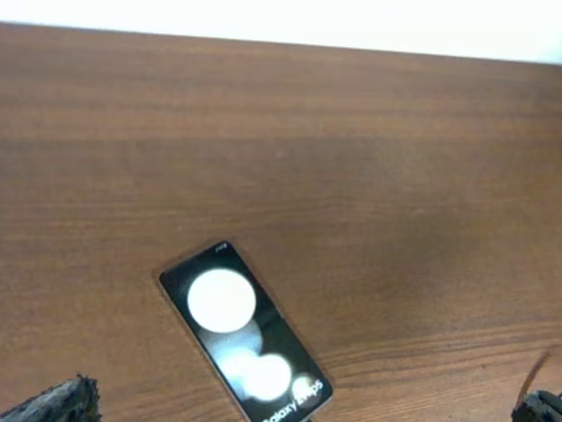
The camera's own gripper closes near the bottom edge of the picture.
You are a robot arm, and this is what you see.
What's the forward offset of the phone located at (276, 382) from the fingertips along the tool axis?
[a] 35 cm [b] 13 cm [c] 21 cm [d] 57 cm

c

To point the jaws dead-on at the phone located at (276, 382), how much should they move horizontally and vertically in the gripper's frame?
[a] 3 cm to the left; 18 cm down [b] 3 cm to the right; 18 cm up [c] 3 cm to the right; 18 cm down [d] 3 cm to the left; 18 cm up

a

